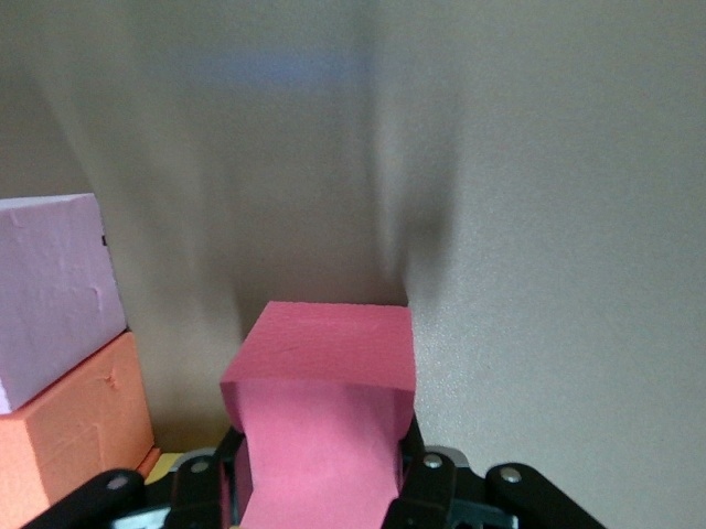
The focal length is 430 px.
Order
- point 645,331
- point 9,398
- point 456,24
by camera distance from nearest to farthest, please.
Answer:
point 9,398 < point 456,24 < point 645,331

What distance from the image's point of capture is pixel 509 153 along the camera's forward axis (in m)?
0.161

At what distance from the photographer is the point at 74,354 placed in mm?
153

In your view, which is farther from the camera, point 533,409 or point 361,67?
point 533,409

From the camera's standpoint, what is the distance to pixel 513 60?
0.152 metres

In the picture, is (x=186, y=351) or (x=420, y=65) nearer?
(x=420, y=65)

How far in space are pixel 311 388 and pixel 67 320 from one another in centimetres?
9.5

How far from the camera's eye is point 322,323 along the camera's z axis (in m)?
0.159

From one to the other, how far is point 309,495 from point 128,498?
0.056 metres

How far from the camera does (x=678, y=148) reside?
159 millimetres

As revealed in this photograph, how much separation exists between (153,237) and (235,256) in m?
0.034

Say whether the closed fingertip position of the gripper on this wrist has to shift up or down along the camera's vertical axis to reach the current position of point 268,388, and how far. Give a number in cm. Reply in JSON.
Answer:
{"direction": "up", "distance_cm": 2.4}

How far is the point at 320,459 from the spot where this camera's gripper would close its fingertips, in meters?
0.033

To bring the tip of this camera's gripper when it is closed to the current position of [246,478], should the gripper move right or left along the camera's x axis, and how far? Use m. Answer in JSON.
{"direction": "left", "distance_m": 0.023}

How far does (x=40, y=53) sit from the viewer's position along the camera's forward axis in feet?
0.513

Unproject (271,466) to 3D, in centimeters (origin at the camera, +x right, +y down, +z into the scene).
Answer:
(-2.6, 6.3, 13.3)

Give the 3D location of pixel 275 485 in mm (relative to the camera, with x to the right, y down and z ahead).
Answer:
(-26, 70, 136)

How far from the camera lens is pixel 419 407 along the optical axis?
192 mm

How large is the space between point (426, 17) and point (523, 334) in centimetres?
13.0

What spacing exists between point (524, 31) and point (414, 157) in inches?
2.26

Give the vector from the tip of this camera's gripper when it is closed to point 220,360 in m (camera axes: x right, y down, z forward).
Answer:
(-0.049, -0.018, 0.025)

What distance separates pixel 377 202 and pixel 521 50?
7.4 centimetres

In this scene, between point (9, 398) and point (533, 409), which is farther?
point (533, 409)

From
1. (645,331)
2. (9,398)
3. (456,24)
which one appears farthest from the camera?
(645,331)

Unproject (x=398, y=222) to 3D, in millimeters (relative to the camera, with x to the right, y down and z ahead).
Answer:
(17, -18, 169)

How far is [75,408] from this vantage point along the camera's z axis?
0.490ft

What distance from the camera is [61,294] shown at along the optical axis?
0.148 meters
